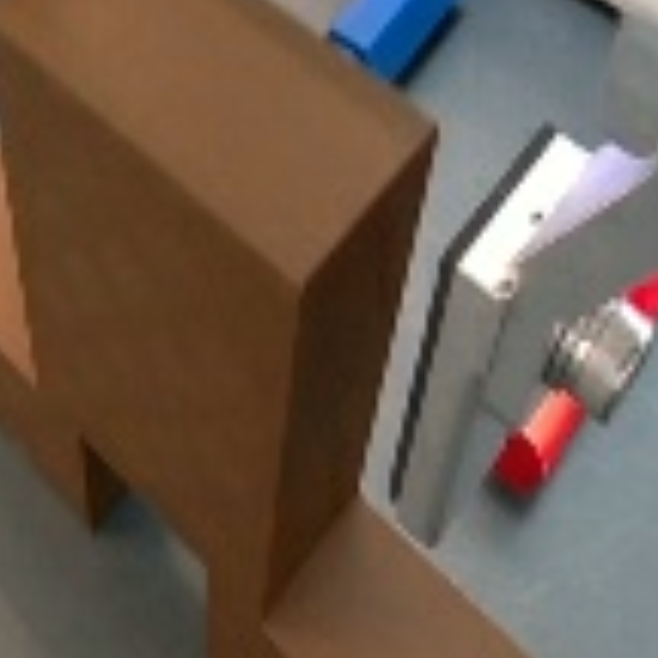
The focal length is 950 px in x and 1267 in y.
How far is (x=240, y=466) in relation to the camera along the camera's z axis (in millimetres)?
147

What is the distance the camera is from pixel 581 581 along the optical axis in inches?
8.61

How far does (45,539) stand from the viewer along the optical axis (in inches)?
8.04

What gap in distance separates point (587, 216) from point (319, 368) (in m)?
0.044

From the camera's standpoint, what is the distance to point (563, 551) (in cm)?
22.2

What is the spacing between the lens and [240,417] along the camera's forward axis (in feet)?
0.460

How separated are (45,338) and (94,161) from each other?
0.157 ft

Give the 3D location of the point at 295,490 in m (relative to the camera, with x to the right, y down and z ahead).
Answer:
(-0.005, 0.019, 0.151)

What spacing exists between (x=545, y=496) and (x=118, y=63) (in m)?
0.136

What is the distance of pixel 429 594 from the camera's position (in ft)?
0.582

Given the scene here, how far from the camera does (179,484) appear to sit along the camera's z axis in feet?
0.543

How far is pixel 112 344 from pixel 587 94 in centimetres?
18.6

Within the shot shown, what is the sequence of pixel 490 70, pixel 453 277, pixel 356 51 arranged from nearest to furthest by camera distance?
1. pixel 453 277
2. pixel 356 51
3. pixel 490 70

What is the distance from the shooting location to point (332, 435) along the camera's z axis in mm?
154

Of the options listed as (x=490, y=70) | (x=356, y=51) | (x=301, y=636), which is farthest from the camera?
(x=490, y=70)

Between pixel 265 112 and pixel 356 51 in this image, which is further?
pixel 356 51

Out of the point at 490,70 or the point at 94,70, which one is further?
the point at 490,70

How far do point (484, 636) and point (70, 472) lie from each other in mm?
89

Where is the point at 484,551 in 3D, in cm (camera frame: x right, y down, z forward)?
(3.4, 3.8, 21.9)

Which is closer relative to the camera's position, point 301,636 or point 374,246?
point 374,246

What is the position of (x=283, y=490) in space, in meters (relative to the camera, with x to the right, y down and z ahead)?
(-0.007, 0.019, 0.146)

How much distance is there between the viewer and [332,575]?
177mm

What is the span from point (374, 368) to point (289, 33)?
0.042 m
